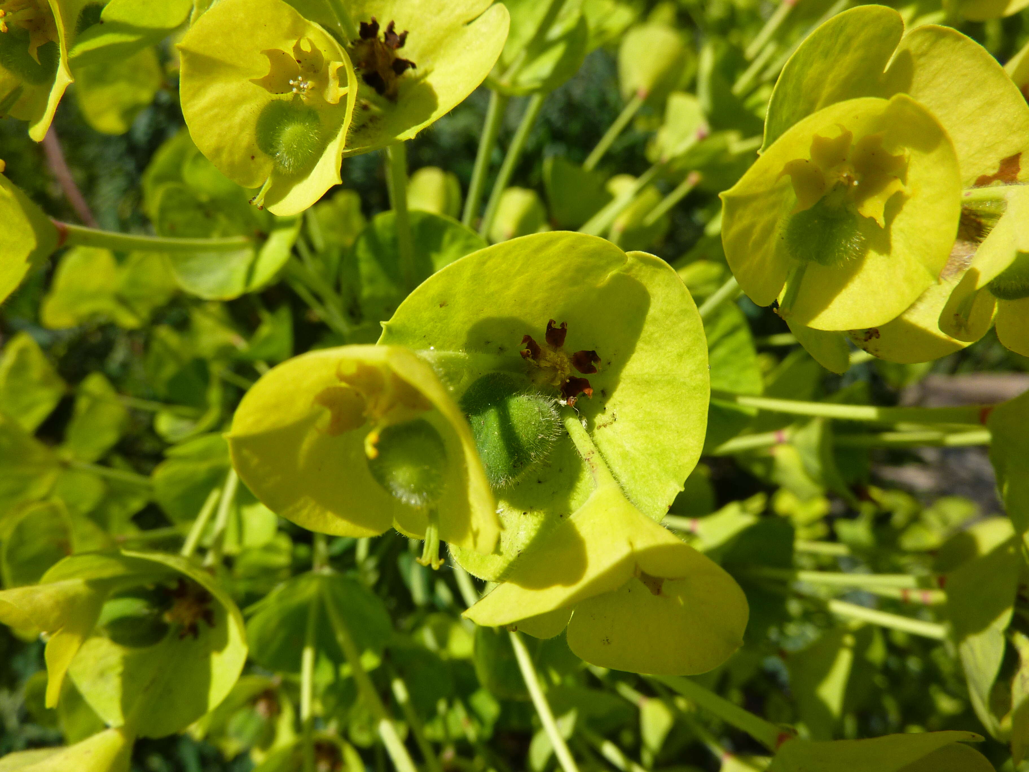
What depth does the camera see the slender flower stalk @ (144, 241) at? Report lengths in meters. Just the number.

0.057

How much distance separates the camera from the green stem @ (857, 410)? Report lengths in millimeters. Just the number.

57

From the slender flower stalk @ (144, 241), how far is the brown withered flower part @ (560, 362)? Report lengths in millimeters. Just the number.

31

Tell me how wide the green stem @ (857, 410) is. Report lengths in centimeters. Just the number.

0.1

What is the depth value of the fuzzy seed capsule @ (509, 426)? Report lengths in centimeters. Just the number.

4.4

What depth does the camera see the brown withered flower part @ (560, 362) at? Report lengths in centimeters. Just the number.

4.8

